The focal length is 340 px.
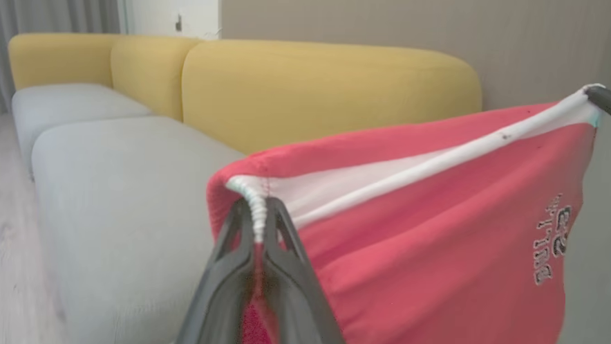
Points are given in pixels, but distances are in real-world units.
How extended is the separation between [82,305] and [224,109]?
0.867 meters

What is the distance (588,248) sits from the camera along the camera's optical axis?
998mm

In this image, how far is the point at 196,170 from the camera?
0.838 metres

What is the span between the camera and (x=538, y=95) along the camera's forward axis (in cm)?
82.2

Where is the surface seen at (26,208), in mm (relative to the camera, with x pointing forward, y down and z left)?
(1230, 150, 1149)

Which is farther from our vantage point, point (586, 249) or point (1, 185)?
point (1, 185)

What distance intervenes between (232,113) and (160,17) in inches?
61.96

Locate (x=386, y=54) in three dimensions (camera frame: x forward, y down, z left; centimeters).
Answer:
(79.8, -26.4, -17.8)

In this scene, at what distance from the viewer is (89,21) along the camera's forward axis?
9.279 ft

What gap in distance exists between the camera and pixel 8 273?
890 millimetres

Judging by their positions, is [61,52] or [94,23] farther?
[94,23]

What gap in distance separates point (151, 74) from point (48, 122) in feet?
1.968

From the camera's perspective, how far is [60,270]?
0.578 meters

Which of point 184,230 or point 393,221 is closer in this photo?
point 393,221

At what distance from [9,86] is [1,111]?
0.229 metres

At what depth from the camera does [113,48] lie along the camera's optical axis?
2169 millimetres

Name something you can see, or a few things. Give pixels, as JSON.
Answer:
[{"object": "garment", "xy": [435, 277]}]

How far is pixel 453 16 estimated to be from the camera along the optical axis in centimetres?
92.5
